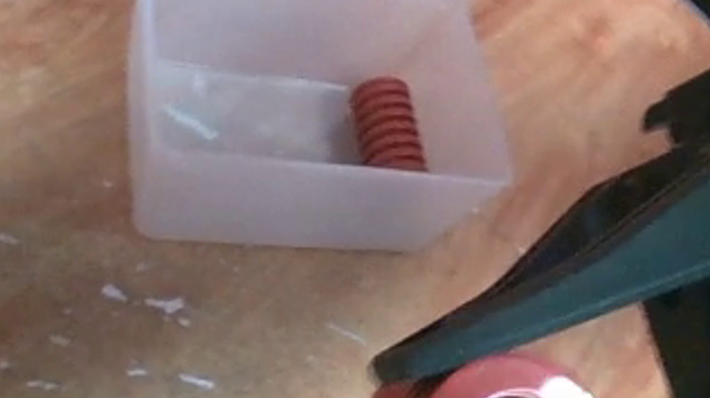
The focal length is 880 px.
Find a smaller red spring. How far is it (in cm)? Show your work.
Location: (385, 120)
Edge pixels: (356, 133), (417, 120)
Span in pixels = √((417 - 356)² + (133 - 120)²) = 62 px
Real span ≈ 2.9 cm
Distance from the camera = focal length · real span / span in pixels = 880 · 2.9 / 62 = 41.2 cm
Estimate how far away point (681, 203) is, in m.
0.131
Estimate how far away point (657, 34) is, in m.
0.594
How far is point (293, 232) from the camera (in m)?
0.362
